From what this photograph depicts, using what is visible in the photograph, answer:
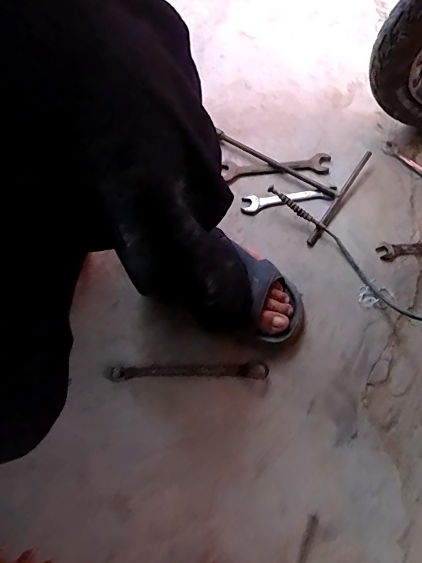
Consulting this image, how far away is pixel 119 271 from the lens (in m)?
0.615

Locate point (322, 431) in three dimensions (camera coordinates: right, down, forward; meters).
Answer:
(0.149, 0.201, 0.537)

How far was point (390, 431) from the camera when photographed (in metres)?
0.521

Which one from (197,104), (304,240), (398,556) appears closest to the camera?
(197,104)

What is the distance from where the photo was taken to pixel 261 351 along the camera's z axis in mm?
562

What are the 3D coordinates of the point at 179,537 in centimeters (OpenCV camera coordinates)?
(-3.8, 31.0, 50.2)

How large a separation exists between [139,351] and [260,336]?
175 mm

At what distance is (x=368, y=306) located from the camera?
1.901 ft

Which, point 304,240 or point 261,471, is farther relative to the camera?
point 304,240

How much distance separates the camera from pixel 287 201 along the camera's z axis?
0.630m

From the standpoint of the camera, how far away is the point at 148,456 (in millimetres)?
535

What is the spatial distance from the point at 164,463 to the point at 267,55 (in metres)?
0.766

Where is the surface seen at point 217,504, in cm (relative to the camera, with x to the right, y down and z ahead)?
(0.8, 27.7, 51.0)

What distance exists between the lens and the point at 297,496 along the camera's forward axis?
0.514 m

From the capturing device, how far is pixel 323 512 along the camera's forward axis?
1.654 ft

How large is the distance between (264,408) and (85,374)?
10.03 inches

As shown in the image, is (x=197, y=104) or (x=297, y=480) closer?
(x=197, y=104)

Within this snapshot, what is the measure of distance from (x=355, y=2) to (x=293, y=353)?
2.534 feet

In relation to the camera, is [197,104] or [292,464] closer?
[197,104]

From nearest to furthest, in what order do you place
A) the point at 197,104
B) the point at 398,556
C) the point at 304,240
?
1. the point at 197,104
2. the point at 398,556
3. the point at 304,240

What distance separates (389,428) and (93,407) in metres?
0.397

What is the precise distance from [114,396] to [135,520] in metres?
0.152

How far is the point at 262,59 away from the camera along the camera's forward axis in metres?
0.794
